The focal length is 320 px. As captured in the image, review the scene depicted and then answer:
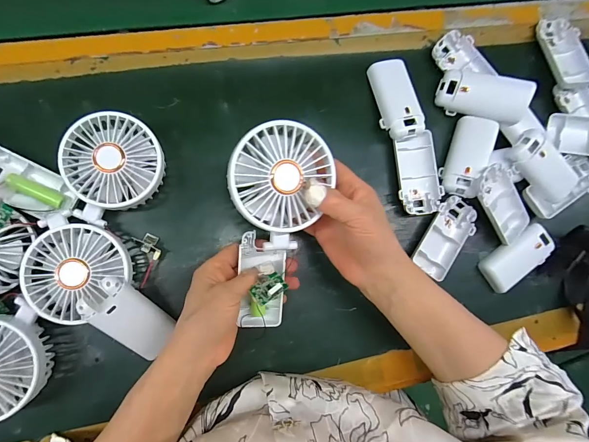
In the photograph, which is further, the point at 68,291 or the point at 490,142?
the point at 490,142

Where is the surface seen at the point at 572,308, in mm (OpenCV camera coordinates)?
(337, 108, 408)

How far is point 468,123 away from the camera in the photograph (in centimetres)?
39.9

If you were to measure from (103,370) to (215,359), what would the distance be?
0.131 m

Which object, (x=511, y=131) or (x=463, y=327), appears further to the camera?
(x=511, y=131)

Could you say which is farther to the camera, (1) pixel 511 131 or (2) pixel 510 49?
(2) pixel 510 49

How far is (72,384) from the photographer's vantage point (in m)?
0.296

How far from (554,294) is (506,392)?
0.649 feet

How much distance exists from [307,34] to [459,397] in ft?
1.349

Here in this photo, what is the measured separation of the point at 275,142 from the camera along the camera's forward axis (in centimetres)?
25.5

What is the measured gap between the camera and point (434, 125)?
0.415 meters

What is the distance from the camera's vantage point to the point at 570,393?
0.898ft

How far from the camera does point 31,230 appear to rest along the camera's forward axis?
0.294 m

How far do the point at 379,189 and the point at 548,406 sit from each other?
25.3cm

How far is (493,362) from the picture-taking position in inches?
11.20

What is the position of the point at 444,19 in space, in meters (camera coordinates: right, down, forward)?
(0.184, -0.248, 0.430)

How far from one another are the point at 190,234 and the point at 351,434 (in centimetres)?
23.9

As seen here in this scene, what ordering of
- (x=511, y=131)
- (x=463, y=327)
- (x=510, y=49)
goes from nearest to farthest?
(x=463, y=327) < (x=511, y=131) < (x=510, y=49)

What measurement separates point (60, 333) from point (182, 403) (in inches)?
6.07

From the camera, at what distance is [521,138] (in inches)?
15.52

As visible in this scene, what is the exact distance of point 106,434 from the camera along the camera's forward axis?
24.7 cm

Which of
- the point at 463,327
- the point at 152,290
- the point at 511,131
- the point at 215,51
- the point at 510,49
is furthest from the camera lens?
the point at 510,49

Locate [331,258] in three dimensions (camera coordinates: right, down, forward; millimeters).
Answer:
(34, 36, 307)
